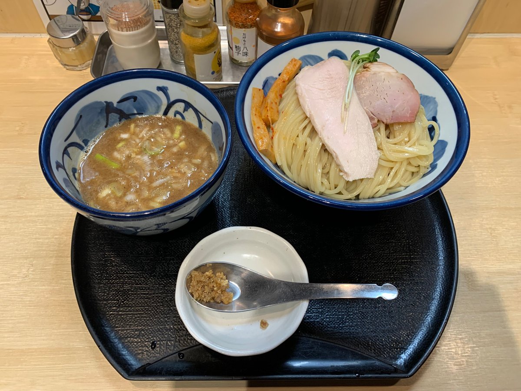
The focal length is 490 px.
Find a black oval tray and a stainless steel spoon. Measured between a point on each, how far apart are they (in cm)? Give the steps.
Black oval tray: at (326, 254), depth ≈ 44.6 cm
Stainless steel spoon: at (281, 290), depth ≈ 40.1 cm
Offset in the image plane ≈ 4.9 cm
Depth offset = 44.6 − 40.1 = 4.5 cm
Straight-line distance = √(offset in the image plane² + depth offset²) = √(4.9² + 4.5²) = 6.7 cm
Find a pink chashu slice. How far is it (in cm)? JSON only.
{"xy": [330, 122], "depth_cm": 45.1}
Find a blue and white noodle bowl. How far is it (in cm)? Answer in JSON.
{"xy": [403, 63], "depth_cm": 48.6}
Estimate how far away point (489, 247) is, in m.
0.483
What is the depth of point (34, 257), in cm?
46.2
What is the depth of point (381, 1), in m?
0.556
